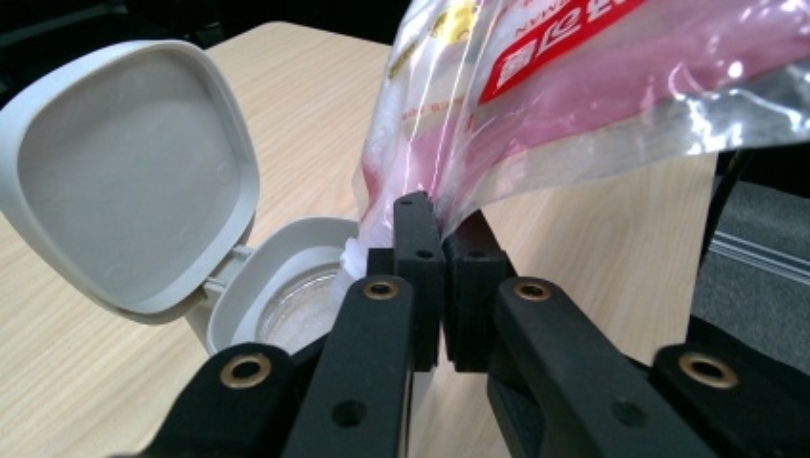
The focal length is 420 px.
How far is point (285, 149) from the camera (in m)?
0.383
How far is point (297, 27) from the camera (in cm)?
59.5
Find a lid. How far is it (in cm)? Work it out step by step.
Position in the image: (130, 170)
Edge pixels: (69, 63), (195, 296)
Span in the image = √((195 - 69)² + (296 - 63)²) = 265 px
Physical span ≈ 7.7 cm
Distance = focal length · physical span / span in the image = 420 · 7.7 / 265 = 12.2 cm
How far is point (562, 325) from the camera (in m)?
0.067
